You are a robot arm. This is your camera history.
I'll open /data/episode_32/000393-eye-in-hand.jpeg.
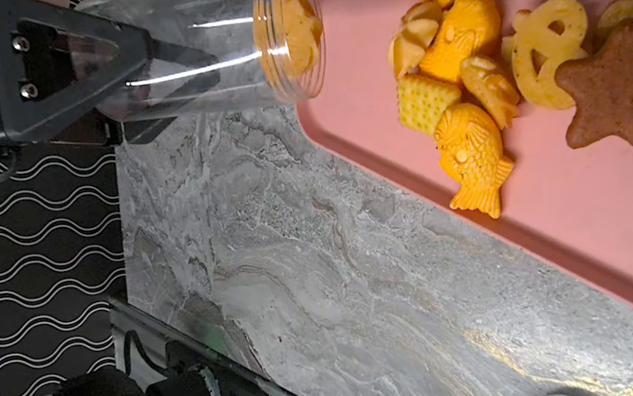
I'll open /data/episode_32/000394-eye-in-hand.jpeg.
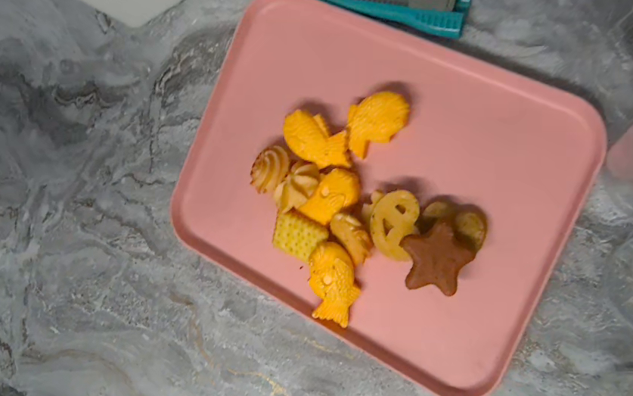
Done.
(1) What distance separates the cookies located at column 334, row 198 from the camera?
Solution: In this image, the depth of the cookies located at column 334, row 198 is roughly 39 centimeters.
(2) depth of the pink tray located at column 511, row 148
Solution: Looking through the camera, the pink tray located at column 511, row 148 is about 37 centimeters away.
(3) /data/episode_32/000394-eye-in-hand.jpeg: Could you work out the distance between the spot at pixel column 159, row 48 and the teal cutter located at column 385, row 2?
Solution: A straight line from the spot at pixel column 159, row 48 to the teal cutter located at column 385, row 2 would be 22 centimeters long.
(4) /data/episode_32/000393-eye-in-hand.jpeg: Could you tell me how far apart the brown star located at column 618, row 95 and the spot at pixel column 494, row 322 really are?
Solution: The Euclidean distance from the brown star located at column 618, row 95 to the spot at pixel column 494, row 322 measures 14 centimeters.
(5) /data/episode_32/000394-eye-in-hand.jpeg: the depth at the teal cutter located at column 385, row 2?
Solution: Along the camera's viewing axis, the teal cutter located at column 385, row 2 is 41 centimeters out.
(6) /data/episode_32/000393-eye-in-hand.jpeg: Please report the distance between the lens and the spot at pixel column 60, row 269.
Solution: The depth of the spot at pixel column 60, row 269 is 75 centimeters.
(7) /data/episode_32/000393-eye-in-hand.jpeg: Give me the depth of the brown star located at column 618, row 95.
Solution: Judging by eye, the brown star located at column 618, row 95 is 21 centimeters from the camera.
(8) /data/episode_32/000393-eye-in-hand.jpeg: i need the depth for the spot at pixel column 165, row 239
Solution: Along the camera's viewing axis, the spot at pixel column 165, row 239 is 63 centimeters out.
